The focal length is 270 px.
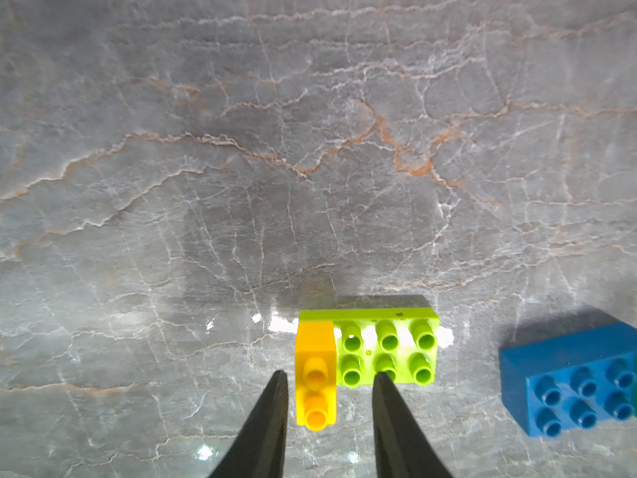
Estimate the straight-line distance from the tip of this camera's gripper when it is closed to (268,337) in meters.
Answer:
0.042

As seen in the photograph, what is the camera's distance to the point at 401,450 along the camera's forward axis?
62 mm

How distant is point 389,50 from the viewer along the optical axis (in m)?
0.100

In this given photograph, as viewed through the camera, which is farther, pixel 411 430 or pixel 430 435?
pixel 430 435

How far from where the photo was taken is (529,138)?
108mm

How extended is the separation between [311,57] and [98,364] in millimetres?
159

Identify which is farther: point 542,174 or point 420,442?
point 542,174

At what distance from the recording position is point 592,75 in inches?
4.05

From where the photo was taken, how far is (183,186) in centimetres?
11.1

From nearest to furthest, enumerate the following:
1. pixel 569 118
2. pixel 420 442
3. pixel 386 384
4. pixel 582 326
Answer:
pixel 420 442 < pixel 386 384 < pixel 569 118 < pixel 582 326

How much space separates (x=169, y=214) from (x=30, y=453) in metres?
0.143

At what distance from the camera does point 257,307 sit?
124 millimetres

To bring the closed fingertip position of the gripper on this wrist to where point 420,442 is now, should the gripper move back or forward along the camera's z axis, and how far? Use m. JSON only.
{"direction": "back", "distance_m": 0.031}

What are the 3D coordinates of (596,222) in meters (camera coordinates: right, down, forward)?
(0.126, -0.007, 0.117)

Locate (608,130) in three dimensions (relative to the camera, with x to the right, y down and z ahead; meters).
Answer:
(0.122, -0.043, 0.108)

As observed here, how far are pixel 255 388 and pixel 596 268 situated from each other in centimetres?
17.2

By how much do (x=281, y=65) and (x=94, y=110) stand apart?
0.240 feet

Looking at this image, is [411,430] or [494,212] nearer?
[411,430]

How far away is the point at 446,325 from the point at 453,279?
22 millimetres

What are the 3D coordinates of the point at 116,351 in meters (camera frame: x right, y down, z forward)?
(-0.095, 0.049, 0.128)

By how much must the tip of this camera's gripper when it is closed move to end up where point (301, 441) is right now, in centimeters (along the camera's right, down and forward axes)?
(-1.2, 5.0, 4.6)

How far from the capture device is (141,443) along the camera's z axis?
14.1 cm

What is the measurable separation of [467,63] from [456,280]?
0.278 feet

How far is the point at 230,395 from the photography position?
13.4 cm

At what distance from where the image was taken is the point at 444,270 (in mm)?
121

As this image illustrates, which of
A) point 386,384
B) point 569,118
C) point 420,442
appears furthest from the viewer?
point 569,118

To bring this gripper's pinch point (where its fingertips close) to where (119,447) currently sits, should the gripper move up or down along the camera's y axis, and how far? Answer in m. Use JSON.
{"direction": "down", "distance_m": 0.050}
